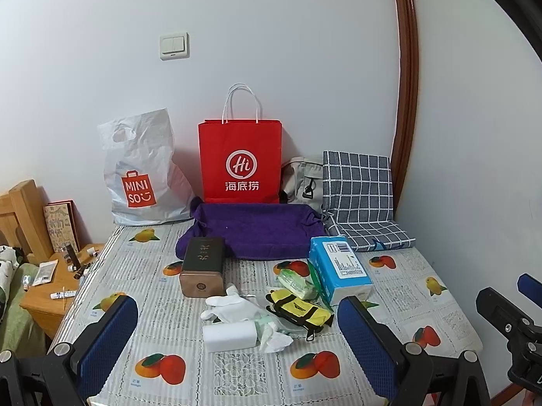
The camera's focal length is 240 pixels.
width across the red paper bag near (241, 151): 225 mm
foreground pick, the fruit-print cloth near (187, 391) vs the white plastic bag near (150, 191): The fruit-print cloth
